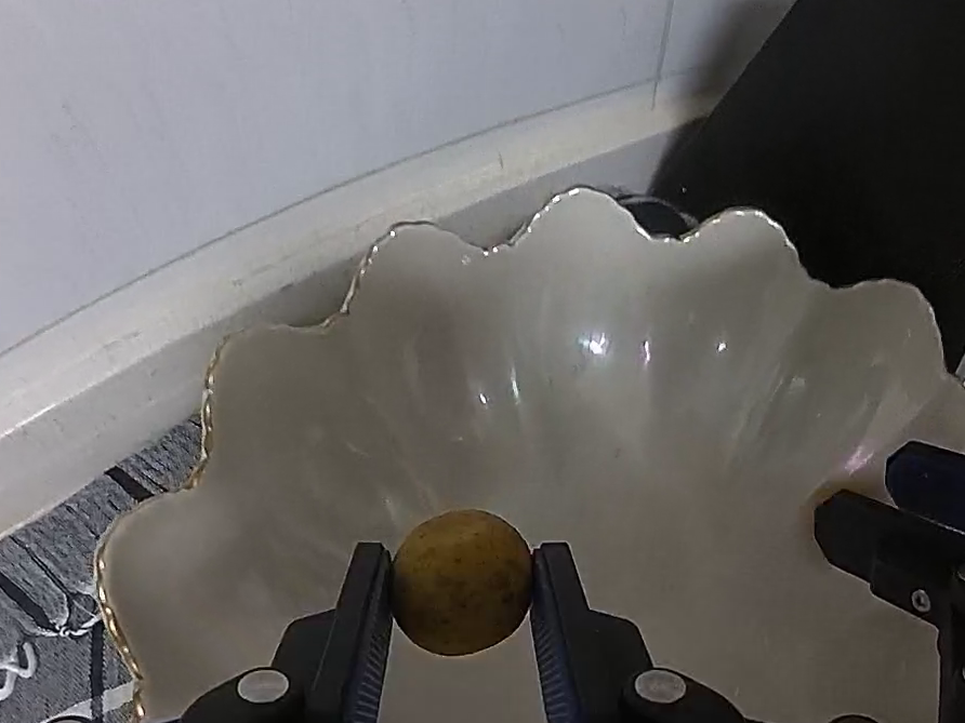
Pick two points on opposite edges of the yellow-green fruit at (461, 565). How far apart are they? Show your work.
Physical size ≈ 2.6 cm
Endpoints: (461, 510), (461, 654)
Size in pixels = 654 - 510 = 144 px
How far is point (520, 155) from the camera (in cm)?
26.4
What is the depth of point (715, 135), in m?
0.252
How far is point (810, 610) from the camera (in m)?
0.190
